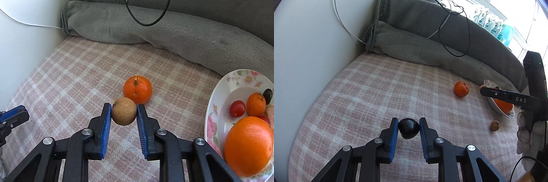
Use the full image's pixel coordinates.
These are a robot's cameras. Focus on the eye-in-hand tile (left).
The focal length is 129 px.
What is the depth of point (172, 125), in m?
0.154
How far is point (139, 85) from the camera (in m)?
0.167
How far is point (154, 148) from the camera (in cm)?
6.7
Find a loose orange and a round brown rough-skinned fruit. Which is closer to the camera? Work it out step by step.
Loose orange: pixel (137, 90), depth ≈ 16.5 cm
Round brown rough-skinned fruit: pixel (123, 114), depth ≈ 10.8 cm
Depths: 10.8 < 16.5
Closer to the camera: round brown rough-skinned fruit
